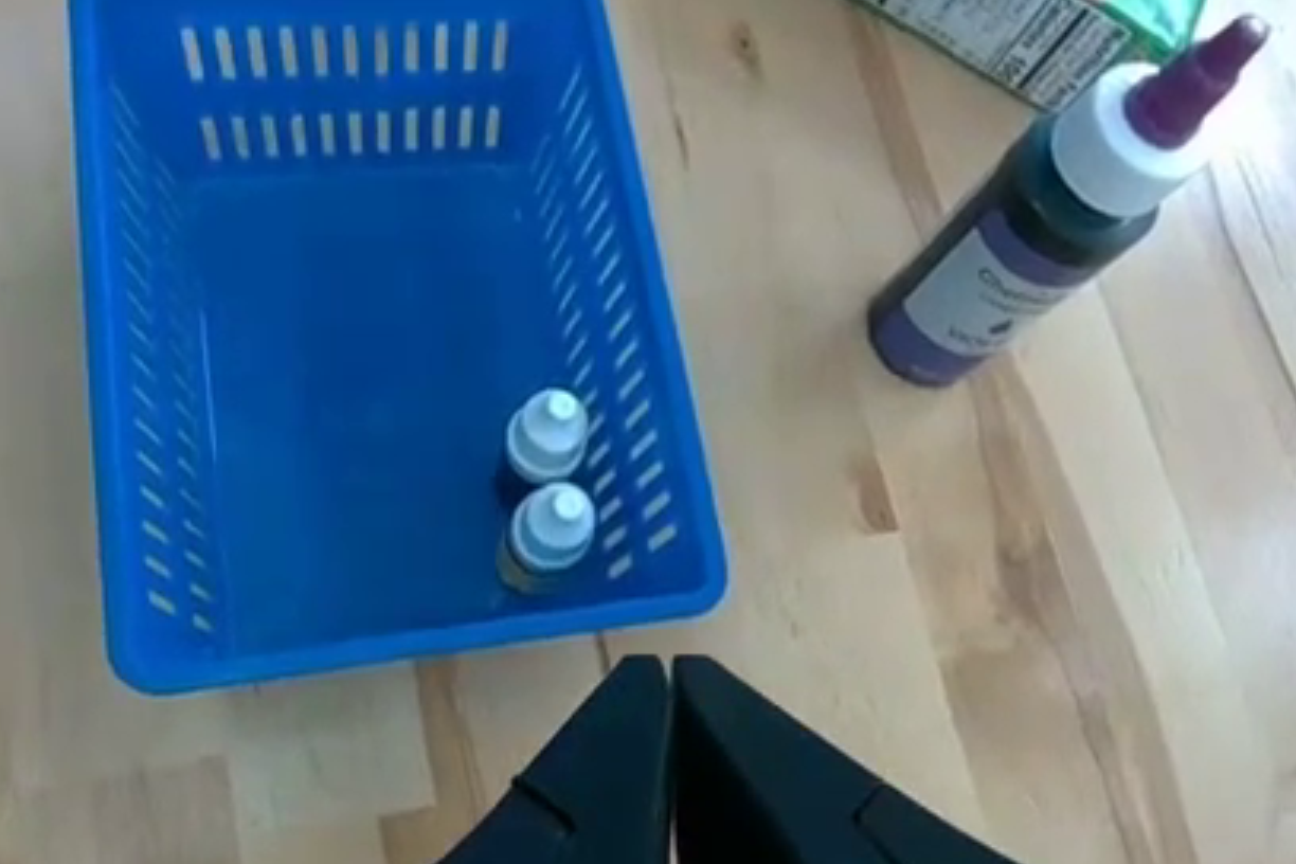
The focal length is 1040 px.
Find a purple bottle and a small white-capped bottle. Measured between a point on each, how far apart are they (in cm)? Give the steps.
Purple bottle: at (1100, 160), depth ≈ 20.4 cm
Small white-capped bottle: at (551, 528), depth ≈ 21.1 cm
Difference in the image plane ≈ 13.2 cm
Depth difference = 21.1 - 20.4 = 0.7 cm
Straight-line distance = sqrt(difference in the image plane^2 + depth difference^2) = sqrt(13.2^2 + 0.7^2) = 13.2 cm
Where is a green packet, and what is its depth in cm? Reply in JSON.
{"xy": [1037, 27], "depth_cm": 29.9}
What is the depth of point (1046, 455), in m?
0.290
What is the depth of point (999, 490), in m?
0.284
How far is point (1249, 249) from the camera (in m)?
0.325
